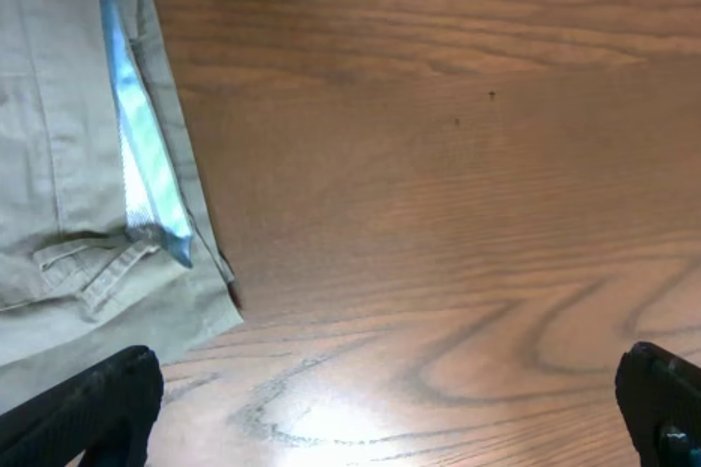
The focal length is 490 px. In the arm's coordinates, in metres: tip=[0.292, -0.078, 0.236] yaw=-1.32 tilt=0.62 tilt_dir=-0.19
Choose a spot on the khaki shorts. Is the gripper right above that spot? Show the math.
Khaki shorts: pixel (12, 152)
Where the gripper would land: (280, 281)
Gap right in the image: about -0.149 m
Gap up in the image: about 0.072 m
Image right, in the arm's axes = (cos(yaw), sin(yaw)) = (cos(-1.32), sin(-1.32)) = (0.248, -0.969)
Image up, in the arm's axes = (-sin(yaw), cos(yaw)) = (0.969, 0.248)
Move = gap right * image right + gap up * image up = -0.149 * (0.248, -0.969) + 0.072 * (0.969, 0.248) = (0.033, 0.162) m
New position = tip + move = (0.292, -0.078) + (0.033, 0.162) = (0.325, 0.084) m
Length of the move = sqrt(0.033^2 + 0.162^2) = 0.165 m
Lined up (within 0.02 m)? 0.165 >= 0.02, so no
